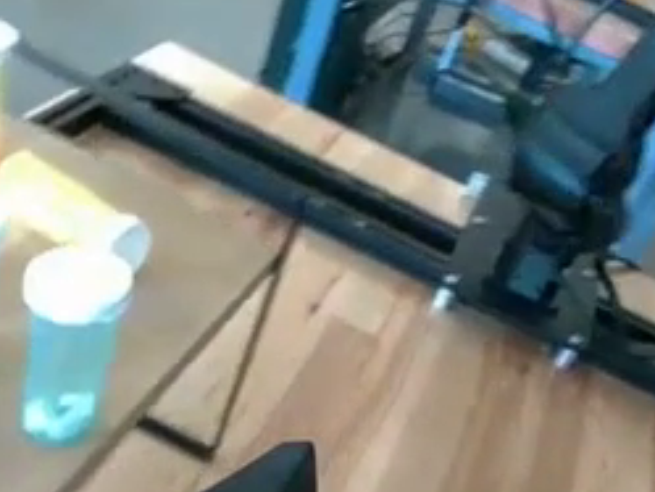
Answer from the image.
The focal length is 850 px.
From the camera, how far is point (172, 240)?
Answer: Approximately 0.376 m.
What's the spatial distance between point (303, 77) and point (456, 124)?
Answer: Approximately 0.840 m.
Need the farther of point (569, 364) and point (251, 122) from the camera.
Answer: Point (251, 122).
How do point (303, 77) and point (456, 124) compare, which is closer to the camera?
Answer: Point (303, 77).
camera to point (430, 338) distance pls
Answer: Approximately 0.622 m.
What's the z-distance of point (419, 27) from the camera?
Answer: Approximately 2.564 m.
